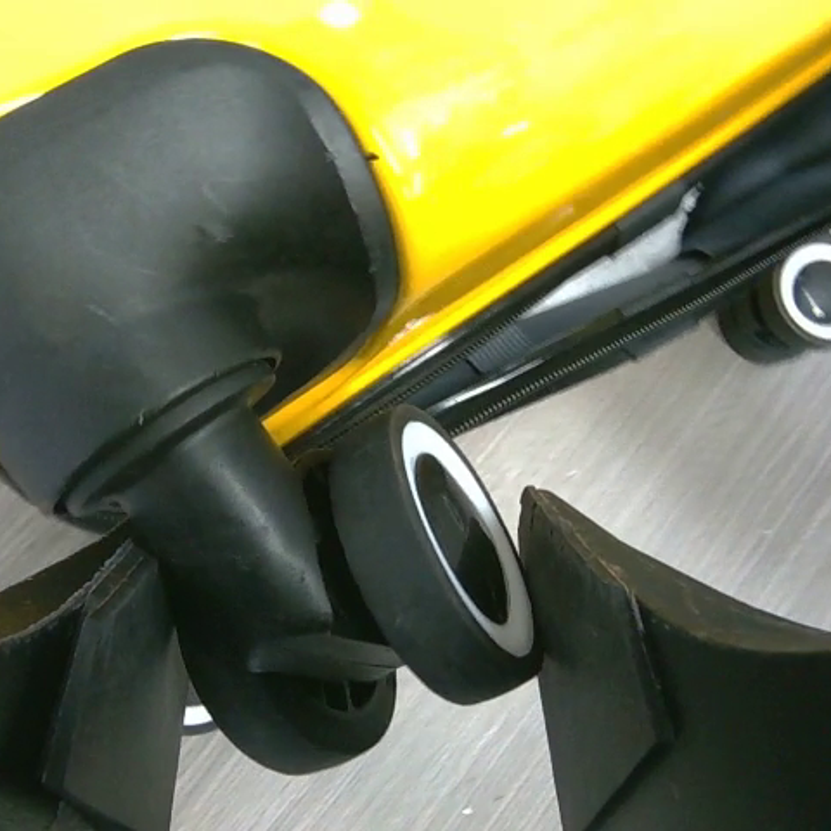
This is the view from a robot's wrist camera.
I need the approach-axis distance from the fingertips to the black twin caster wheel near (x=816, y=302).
The approach-axis offset between the TCP and the black twin caster wheel near (x=816, y=302) is 16.5 centimetres.
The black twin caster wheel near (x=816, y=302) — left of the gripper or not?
No
